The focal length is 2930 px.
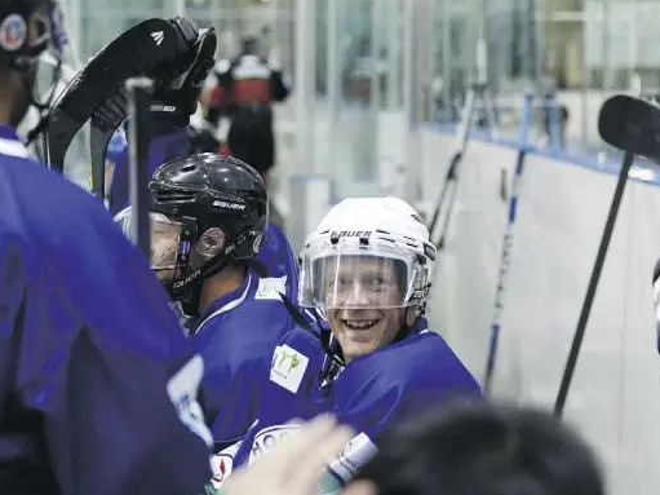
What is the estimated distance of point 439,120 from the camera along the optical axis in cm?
1524

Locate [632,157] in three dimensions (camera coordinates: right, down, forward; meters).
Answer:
(0.38, -0.11, 3.66)

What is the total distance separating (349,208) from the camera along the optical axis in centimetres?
488

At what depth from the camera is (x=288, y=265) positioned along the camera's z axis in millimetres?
6369

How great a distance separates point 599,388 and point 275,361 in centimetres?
242

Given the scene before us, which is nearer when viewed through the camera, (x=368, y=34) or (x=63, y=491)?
(x=63, y=491)

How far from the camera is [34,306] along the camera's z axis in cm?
288

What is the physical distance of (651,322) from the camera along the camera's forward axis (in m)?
6.50

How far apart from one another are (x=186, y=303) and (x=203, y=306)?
0.19 ft

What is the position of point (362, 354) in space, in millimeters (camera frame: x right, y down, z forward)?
(51, 169, 4629)

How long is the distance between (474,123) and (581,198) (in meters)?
4.87

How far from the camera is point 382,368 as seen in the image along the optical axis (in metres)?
4.33

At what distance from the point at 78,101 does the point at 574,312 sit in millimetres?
4020

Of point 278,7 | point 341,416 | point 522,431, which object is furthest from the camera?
point 278,7

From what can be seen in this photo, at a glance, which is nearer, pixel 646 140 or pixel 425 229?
pixel 646 140

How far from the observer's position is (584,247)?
8.18 m

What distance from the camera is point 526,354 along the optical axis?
9821mm

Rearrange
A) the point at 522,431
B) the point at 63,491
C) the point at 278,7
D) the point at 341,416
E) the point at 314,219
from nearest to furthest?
1. the point at 522,431
2. the point at 63,491
3. the point at 341,416
4. the point at 314,219
5. the point at 278,7

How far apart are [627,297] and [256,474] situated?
505 cm

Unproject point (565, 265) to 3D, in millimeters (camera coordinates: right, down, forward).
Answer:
(702, 54, 8750)

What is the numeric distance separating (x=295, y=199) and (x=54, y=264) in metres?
14.2

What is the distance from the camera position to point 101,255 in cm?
294

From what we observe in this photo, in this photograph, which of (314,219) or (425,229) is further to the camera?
(314,219)
